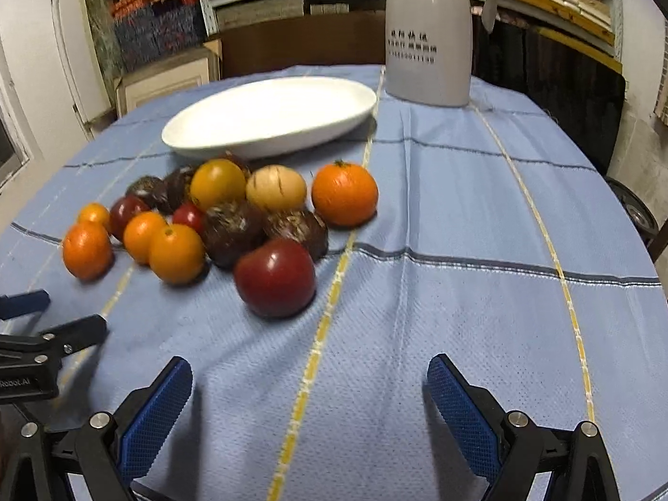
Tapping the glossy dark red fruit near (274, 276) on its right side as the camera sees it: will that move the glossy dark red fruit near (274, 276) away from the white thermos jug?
yes
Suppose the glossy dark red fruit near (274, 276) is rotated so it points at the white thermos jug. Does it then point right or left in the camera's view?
right
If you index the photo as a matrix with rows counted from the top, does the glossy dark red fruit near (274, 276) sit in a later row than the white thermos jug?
yes
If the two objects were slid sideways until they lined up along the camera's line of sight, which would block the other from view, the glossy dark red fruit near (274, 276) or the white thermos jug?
the glossy dark red fruit
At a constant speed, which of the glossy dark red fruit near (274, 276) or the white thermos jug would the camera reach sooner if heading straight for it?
the glossy dark red fruit
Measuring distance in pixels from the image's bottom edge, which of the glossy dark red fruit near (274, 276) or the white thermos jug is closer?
the glossy dark red fruit
